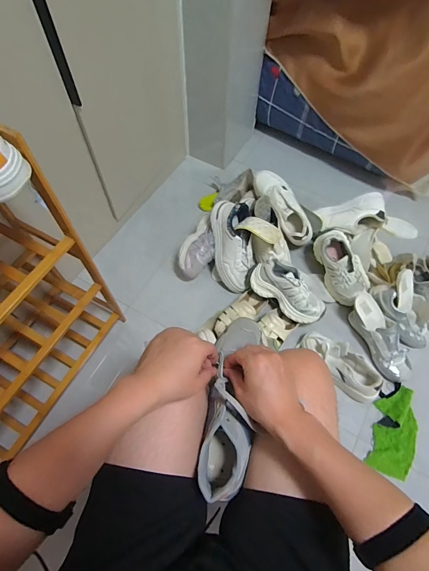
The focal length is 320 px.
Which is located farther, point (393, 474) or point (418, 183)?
point (418, 183)

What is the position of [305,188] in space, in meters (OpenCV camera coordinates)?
(0.394, -0.416, 1.436)

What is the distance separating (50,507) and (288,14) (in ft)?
4.81

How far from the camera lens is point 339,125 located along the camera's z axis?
4.161 ft

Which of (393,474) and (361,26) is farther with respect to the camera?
(361,26)

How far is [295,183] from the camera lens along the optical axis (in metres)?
1.45

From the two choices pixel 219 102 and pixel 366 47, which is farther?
pixel 219 102

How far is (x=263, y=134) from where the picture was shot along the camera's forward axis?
5.087 ft

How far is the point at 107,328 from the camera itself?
995 millimetres

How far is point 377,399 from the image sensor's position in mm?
962

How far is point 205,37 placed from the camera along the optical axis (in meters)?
1.08

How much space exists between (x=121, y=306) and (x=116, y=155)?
19.37 inches

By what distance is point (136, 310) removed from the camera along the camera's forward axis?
1.07 metres

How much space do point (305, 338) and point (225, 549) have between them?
27.66 inches

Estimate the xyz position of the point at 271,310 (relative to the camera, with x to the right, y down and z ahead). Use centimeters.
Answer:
(18.7, 8.5, 105.8)

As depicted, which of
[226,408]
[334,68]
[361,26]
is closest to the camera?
[226,408]

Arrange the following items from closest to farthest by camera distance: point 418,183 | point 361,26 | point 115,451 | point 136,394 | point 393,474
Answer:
point 136,394 < point 115,451 < point 393,474 < point 361,26 < point 418,183

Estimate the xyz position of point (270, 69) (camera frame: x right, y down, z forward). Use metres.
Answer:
(0.214, -0.832, 1.308)

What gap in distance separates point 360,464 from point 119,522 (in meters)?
0.32

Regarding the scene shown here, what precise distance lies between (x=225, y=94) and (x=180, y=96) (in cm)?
17.2

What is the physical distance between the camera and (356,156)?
4.414 ft

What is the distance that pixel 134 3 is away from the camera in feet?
2.95

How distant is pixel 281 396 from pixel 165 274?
82.5cm
